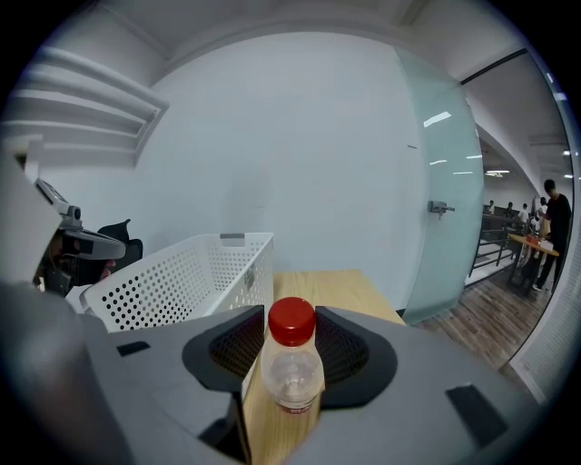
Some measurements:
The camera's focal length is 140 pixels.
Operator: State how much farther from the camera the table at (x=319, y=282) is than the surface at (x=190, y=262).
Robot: ~6.2 inches
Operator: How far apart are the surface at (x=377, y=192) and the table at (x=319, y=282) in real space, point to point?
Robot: ~25.8 inches
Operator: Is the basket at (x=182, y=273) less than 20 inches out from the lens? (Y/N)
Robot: Y
